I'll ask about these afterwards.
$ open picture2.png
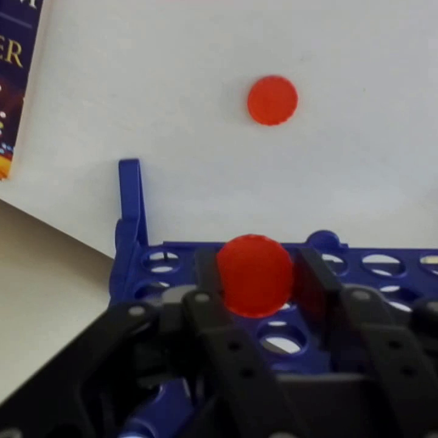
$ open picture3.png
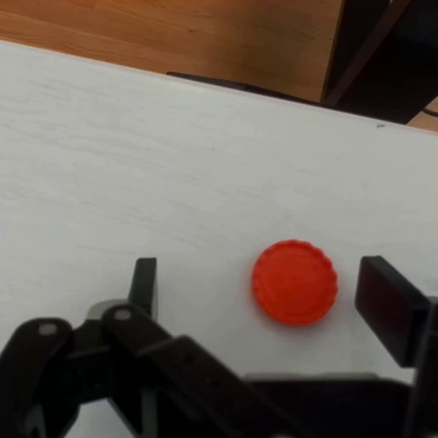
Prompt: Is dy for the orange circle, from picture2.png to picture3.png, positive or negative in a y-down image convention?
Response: positive

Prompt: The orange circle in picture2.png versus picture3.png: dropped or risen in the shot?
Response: risen

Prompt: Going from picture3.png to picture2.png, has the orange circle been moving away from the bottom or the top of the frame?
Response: the bottom

